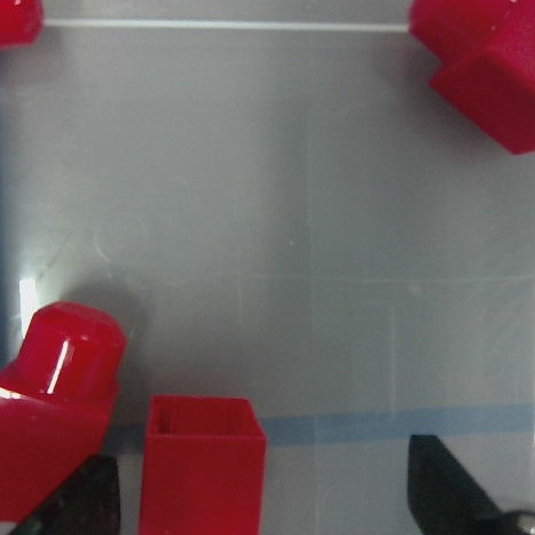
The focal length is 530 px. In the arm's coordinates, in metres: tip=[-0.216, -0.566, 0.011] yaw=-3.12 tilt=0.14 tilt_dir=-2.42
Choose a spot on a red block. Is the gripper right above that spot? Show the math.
Red block: at (199, 466)
Where the gripper would land: (255, 452)
Error right in the image: about -0.018 m
Error up in the image: about 0.006 m (as if seen from straight overhead; perspective puts the point's pixel below the landing spot)
Image right, in the arm's axes = (cos(yaw), sin(yaw)) = (cos(-3.12), sin(-3.12)) = (-1.000, -0.022)
Image up, in the arm's axes = (-sin(yaw), cos(yaw)) = (0.022, -1.000)
Move = error right * image right + error up * image up = -0.018 * (-1.000, -0.022) + 0.006 * (0.022, -1.000) = (0.018, -0.006) m
Target = tip + move = (-0.216, -0.566) + (0.018, -0.006) = (-0.198, -0.572) m
Distance to move = sqrt(0.018^2 + (-0.006)^2) = 0.019 m
Lined up (within 0.02 m)? 0.019 < 0.02, so yes
